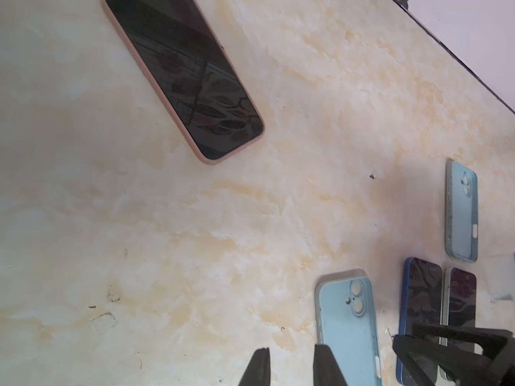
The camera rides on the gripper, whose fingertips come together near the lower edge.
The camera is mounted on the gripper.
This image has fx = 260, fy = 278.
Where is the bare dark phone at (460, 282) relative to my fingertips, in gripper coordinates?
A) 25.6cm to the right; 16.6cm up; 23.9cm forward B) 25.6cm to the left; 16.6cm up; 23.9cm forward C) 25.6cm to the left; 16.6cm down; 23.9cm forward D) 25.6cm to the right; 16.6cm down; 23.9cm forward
D) 25.6cm to the right; 16.6cm down; 23.9cm forward

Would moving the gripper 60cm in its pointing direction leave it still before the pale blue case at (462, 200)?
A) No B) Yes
A) No

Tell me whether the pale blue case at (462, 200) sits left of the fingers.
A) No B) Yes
A) No

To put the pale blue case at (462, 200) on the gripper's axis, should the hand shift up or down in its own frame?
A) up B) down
B) down

